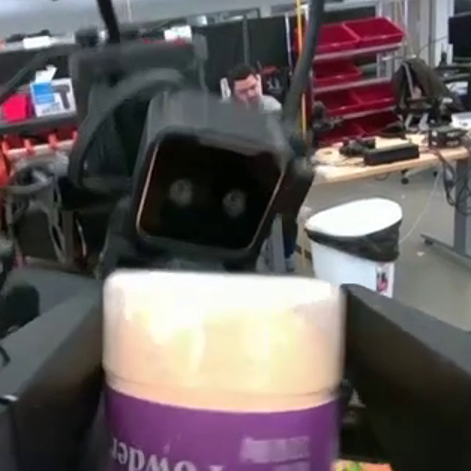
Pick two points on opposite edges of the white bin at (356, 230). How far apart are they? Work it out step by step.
Actual size: about 39.2 cm
Opposite edges: (311, 241), (398, 248)
Size in the image = sqrt((398 - 311)^2 + (248 - 241)^2) = 87 px
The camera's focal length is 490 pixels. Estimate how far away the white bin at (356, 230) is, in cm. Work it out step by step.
Distance from the camera = focal length * actual size / size in the image = 490 * 39.2 / 87 = 220.8 cm
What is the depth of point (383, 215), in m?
2.24
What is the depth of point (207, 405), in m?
0.07
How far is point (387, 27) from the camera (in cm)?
544.5
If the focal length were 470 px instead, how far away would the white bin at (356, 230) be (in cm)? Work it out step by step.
Distance from the camera = focal length * actual size / size in the image = 470 * 39.2 / 87 = 211.8 cm
